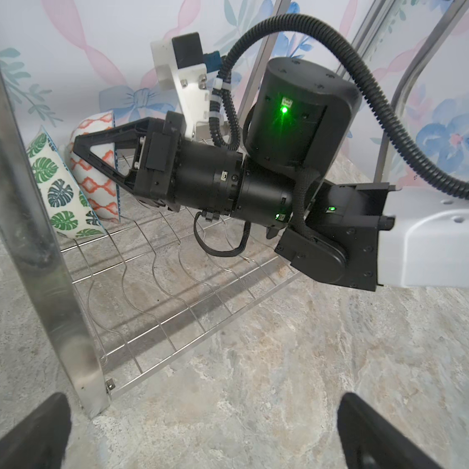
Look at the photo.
[request] is the green-leaf bowl seen at column 59, row 194 sitting to the right of the fingers?
[reply] No.
[request] Will moving the gripper forward by 0.5m overshoot the red lattice bowl seen at column 97, row 188 at the fingertips?
[reply] Yes.
[request] Must the gripper travel right to line up horizontally with the red lattice bowl seen at column 97, row 188, which stays where it is?
[reply] No.
